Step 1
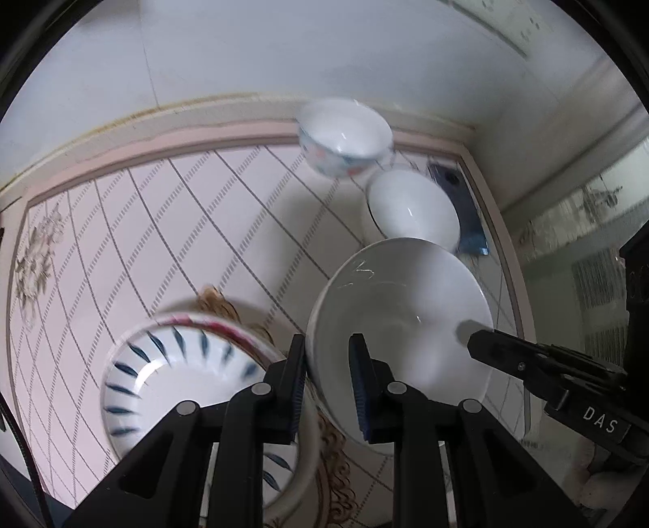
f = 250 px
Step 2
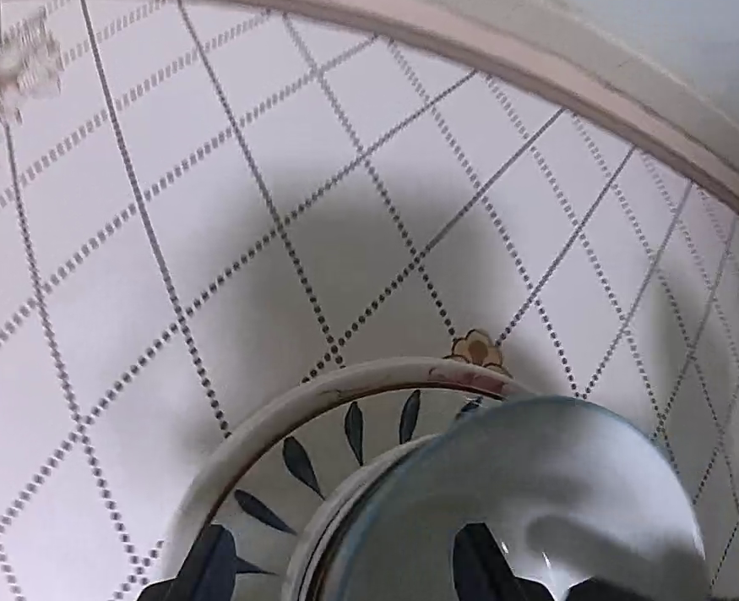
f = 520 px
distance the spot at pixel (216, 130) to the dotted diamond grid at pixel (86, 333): 12 centimetres.
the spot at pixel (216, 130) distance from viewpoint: 24 centimetres.
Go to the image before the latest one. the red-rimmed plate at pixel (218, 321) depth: 18 centimetres.
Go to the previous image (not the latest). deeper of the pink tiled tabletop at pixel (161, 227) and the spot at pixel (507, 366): The pink tiled tabletop at pixel (161, 227).
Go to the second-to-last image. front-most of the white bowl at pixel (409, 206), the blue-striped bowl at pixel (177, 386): The blue-striped bowl.
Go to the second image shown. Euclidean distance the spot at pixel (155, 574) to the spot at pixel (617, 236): 32 centimetres.
